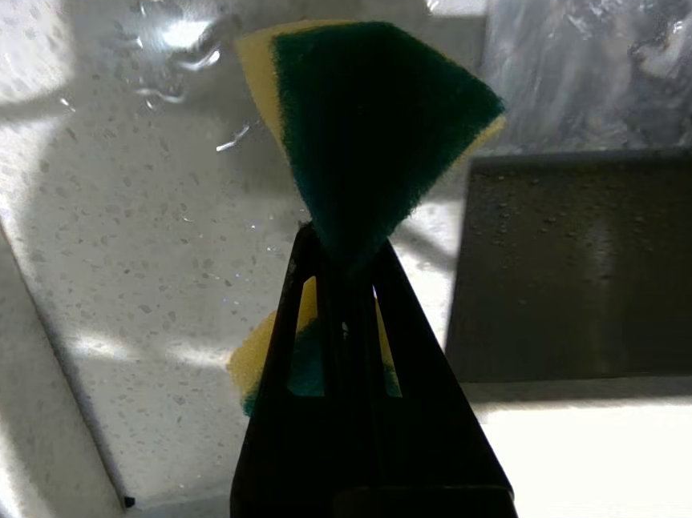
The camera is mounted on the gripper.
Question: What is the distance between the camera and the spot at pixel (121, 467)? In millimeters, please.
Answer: approximately 247 millimeters

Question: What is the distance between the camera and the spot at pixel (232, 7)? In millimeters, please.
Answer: approximately 141 millimeters

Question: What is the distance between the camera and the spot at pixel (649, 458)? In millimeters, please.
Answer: approximately 270 millimeters

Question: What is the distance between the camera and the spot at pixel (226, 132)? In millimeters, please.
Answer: approximately 163 millimeters

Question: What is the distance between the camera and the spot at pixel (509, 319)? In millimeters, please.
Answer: approximately 284 millimeters

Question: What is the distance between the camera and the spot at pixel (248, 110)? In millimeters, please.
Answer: approximately 160 millimeters

